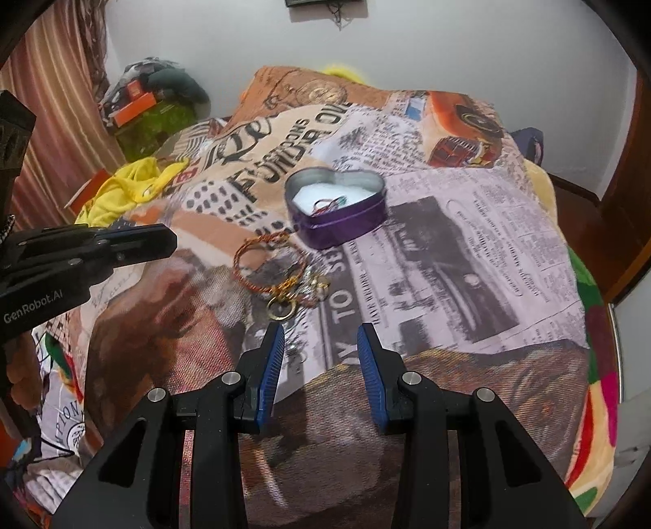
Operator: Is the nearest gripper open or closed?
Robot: The nearest gripper is open.
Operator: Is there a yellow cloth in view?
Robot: Yes, a yellow cloth is in view on the left.
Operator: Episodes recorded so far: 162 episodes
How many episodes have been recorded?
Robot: 162 episodes
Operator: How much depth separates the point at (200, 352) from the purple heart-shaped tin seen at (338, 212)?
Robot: 0.060 meters
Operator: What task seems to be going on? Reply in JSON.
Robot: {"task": "putting jewelry into or taking it out of a heart-shaped tin"}
